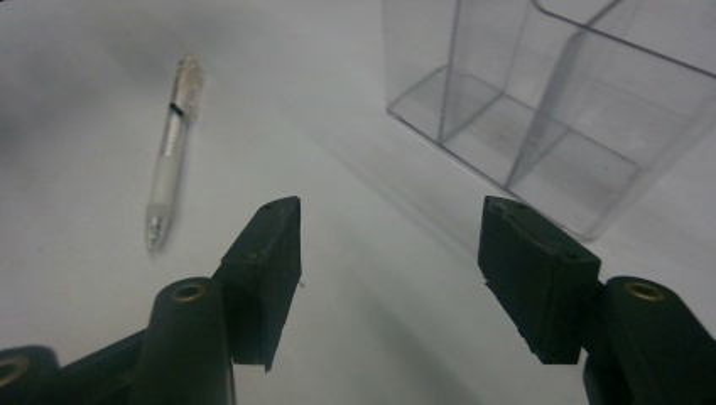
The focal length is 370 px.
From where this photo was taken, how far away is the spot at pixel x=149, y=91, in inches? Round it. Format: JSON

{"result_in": 10}

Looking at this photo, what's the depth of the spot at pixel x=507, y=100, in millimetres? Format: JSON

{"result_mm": 138}

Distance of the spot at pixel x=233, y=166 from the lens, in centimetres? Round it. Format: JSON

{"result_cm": 20}

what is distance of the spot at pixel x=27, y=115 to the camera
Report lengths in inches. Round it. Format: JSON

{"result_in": 9}

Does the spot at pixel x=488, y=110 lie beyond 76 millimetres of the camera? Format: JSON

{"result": true}

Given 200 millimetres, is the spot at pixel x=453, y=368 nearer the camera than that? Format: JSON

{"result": true}

